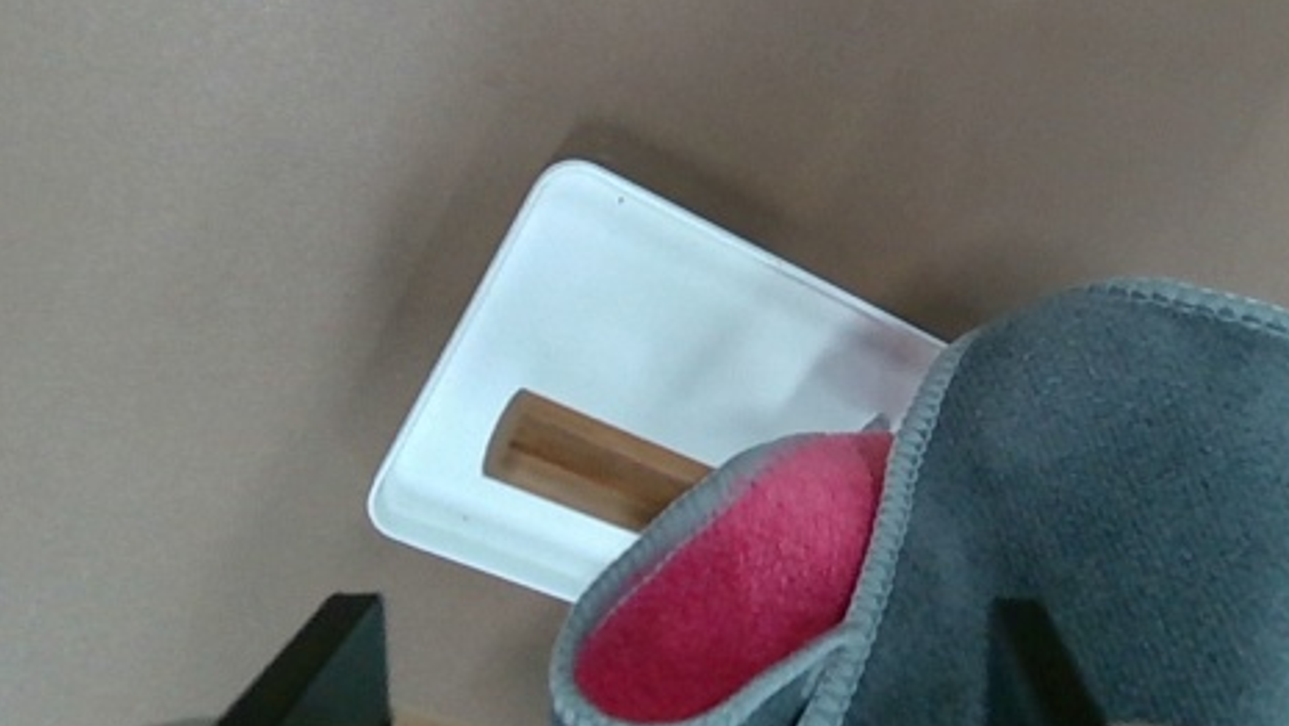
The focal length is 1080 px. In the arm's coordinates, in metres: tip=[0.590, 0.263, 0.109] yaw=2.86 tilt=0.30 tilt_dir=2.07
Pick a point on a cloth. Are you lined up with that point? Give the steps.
Cloth: pixel (1118, 455)
Going straight down, the gripper lands at: (692, 625)
Gap right in the picture: about 0.071 m
Gap up in the picture: about 0.018 m
Picture right, in the arm's axes = (cos(yaw), sin(yaw)) = (cos(2.86), sin(2.86)) = (-0.961, 0.278)
Picture up, in the arm's axes = (-sin(yaw), cos(yaw)) = (-0.278, -0.961)
Move = gap right * picture right + gap up * picture up = 0.071 * (-0.961, 0.278) + 0.018 * (-0.278, -0.961) = (-0.073, 0.002) m
Goal = tip + move = (0.590, 0.263) + (-0.073, 0.002) = (0.517, 0.265) m
Length of the move = sqrt((-0.073)^2 + 0.002^2) = 0.073 m
Lined up (within 0.02 m)? 0.073 >= 0.02, so no
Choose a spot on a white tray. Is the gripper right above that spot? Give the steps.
White tray: pixel (619, 306)
Going straight down, the gripper lands at: (692, 625)
Gap right in the picture: about -0.001 m
Gap up in the picture: about 0.010 m
Picture right, in the arm's axes = (cos(yaw), sin(yaw)) = (cos(2.86), sin(2.86)) = (-0.961, 0.278)
Picture up, in the arm's axes = (-sin(yaw), cos(yaw)) = (-0.278, -0.961)
Move = gap right * picture right + gap up * picture up = -0.001 * (-0.961, 0.278) + 0.010 * (-0.278, -0.961) = (-0.002, -0.010) m
Goal = tip + move = (0.590, 0.263) + (-0.002, -0.010) = (0.588, 0.253) m
Length of the move = sqrt((-0.002)^2 + (-0.010)^2) = 0.010 m
Lined up (within 0.02 m)? 0.010 < 0.02, so yes
